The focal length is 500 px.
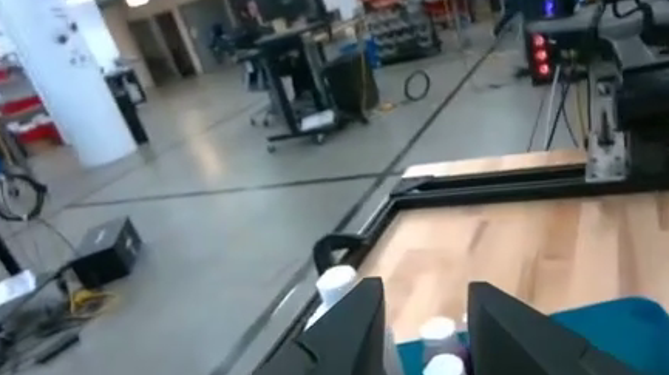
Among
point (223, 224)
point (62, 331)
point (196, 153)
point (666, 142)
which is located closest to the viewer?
point (666, 142)

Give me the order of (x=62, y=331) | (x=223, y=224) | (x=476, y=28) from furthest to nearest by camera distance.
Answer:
1. (x=476, y=28)
2. (x=223, y=224)
3. (x=62, y=331)

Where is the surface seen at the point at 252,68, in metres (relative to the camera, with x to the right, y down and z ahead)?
(-0.749, -1.102, 4.804)

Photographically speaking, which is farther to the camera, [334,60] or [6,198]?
[334,60]

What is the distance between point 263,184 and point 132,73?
349.9 centimetres

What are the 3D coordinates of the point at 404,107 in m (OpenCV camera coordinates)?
(0.679, -0.771, 4.837)

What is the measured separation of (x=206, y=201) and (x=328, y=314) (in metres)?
4.056

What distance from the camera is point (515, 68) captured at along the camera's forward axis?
194.03 inches

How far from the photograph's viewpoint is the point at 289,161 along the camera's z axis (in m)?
4.328

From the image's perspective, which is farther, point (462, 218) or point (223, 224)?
point (223, 224)

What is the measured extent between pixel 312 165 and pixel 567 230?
3507 mm

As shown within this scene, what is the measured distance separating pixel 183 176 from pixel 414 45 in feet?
10.240

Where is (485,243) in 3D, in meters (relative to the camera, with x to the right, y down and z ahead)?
(0.194, 0.071, 0.623)

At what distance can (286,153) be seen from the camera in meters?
4.584

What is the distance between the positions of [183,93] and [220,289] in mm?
5342

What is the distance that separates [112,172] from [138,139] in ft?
2.764

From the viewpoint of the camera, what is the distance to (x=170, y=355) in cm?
221.8

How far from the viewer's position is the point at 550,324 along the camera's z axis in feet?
0.257

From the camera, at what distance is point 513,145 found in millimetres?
3201

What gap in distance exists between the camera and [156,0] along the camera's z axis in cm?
685.9

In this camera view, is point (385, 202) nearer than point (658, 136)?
No

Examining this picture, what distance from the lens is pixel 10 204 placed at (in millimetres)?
3191

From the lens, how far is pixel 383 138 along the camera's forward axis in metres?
4.160
